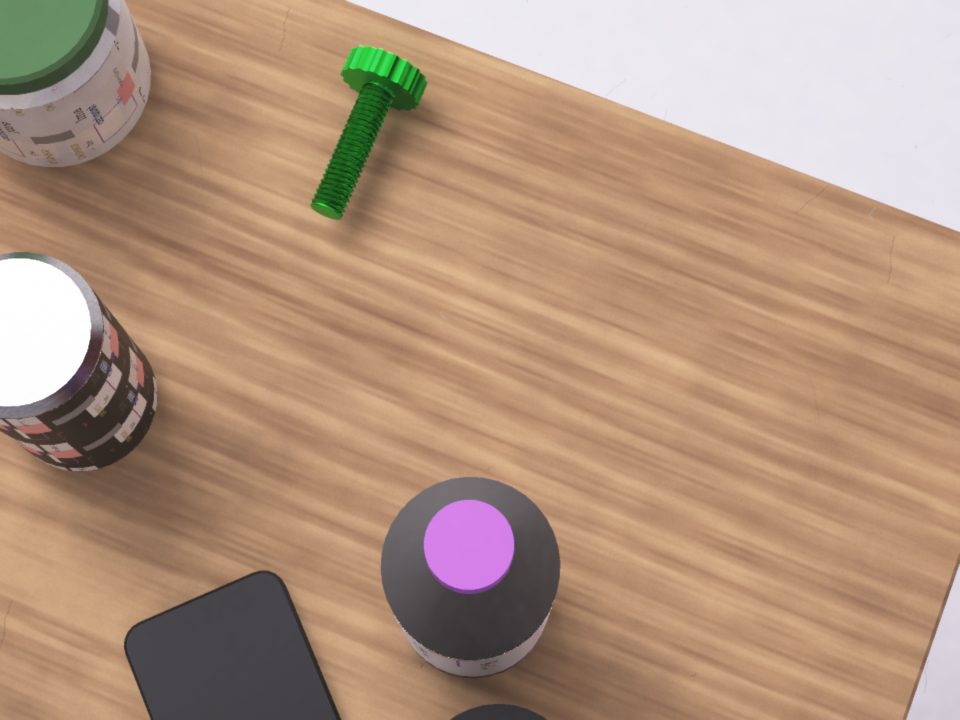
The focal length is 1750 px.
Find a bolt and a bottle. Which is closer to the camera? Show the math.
Bolt: at (374, 100), depth ≈ 79.1 cm
Bottle: at (471, 575), depth ≈ 57.9 cm
Depths: 57.9 < 79.1
Closer: bottle
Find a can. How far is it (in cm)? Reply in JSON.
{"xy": [68, 368], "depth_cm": 66.2}
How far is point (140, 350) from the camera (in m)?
0.769
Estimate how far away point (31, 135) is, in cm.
76.5
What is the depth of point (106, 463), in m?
0.767
